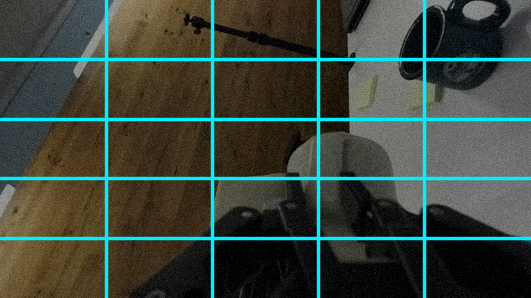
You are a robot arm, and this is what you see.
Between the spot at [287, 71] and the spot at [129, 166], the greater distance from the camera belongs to the spot at [287, 71].
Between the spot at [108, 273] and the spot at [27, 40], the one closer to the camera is the spot at [108, 273].
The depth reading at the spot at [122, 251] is 149 centimetres.
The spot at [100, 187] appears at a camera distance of 156 centimetres.
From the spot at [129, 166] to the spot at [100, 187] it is 17 centimetres.
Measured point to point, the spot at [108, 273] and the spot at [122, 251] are 11 centimetres apart.
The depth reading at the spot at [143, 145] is 168 centimetres.
